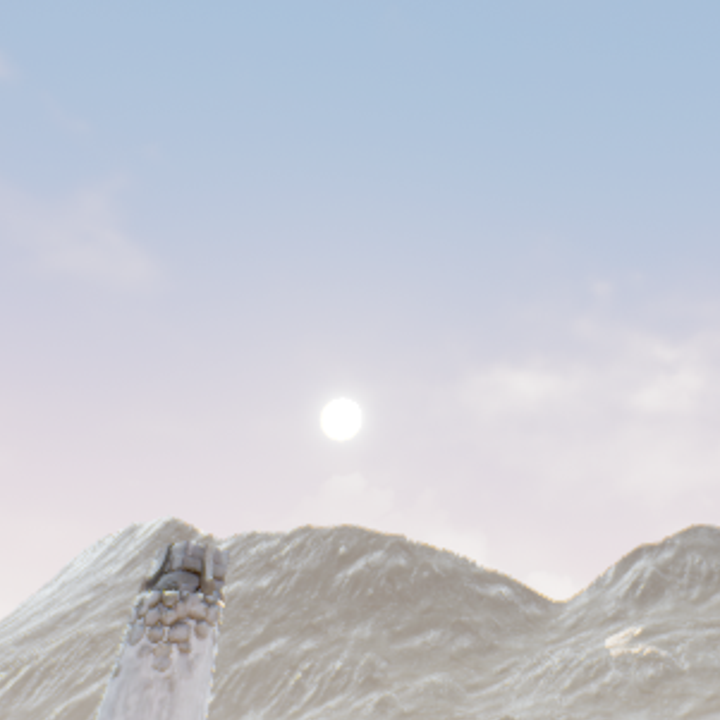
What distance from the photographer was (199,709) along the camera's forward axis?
23.2 feet

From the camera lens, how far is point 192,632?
23.7ft

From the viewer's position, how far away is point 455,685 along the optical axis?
86725mm

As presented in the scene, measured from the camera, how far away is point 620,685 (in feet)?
245

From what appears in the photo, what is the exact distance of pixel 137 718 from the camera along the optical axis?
6.84 metres

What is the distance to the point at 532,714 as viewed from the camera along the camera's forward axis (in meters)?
73.3

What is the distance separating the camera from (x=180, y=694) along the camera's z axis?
6984mm

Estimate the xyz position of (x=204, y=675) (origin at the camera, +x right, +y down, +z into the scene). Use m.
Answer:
(-1.10, 2.52, 7.19)

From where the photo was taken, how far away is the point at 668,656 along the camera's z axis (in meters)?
77.4

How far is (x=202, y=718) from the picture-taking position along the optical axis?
7.12 m
